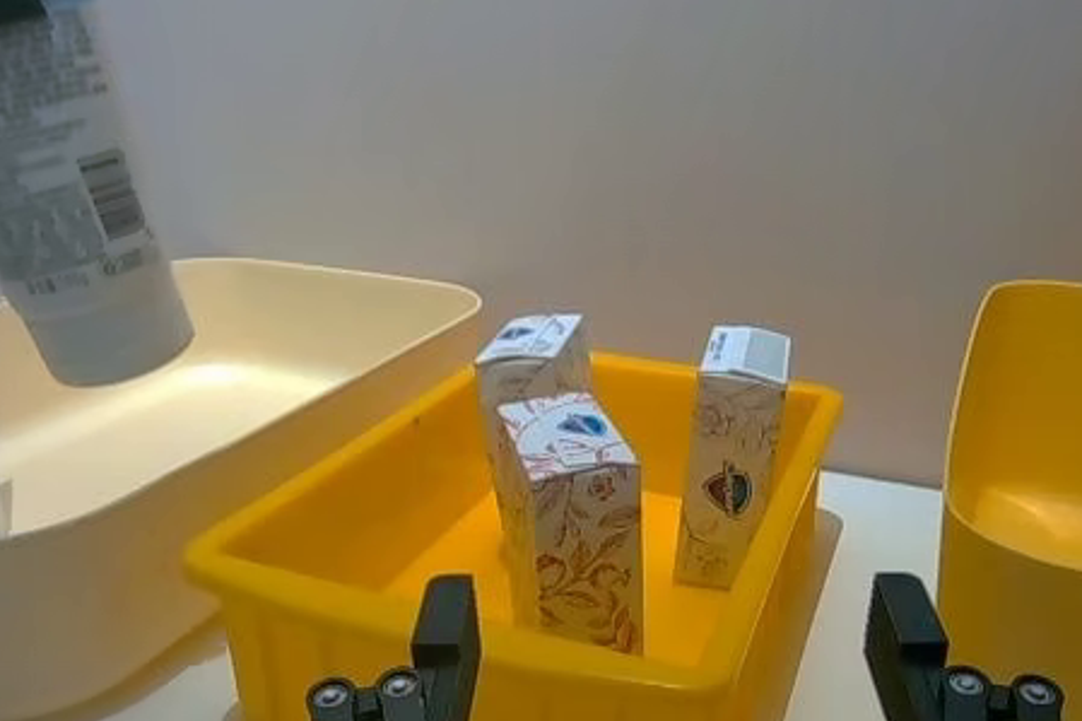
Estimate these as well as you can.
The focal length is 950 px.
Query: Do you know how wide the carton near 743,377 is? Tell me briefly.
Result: Edge to edge, the carton near 743,377 spans 0.033 m.
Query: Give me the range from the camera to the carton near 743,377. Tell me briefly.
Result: Relative to the camera, the carton near 743,377 sits at a depth of 0.371 m.
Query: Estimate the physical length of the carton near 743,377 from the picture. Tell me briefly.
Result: Lengthwise, the carton near 743,377 comes in at around 0.112 m.
